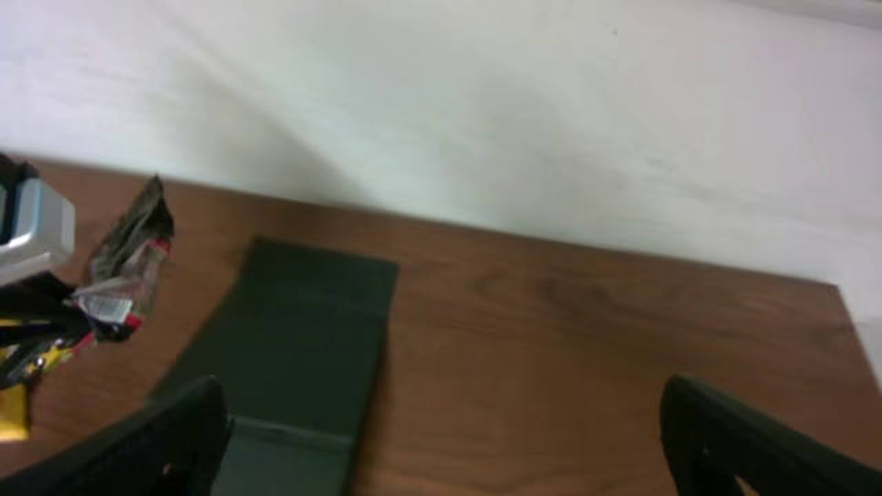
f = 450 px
1. Does the TCP fall short of the barcode located at (108, 309) after 10 in along its heading? Answer yes or no.
no
2. Where is the barcode located at (108, 309) left-right relative to the gripper fingers, and how far (inches)? Tell me briefly.
Approximately 8.3 in left.
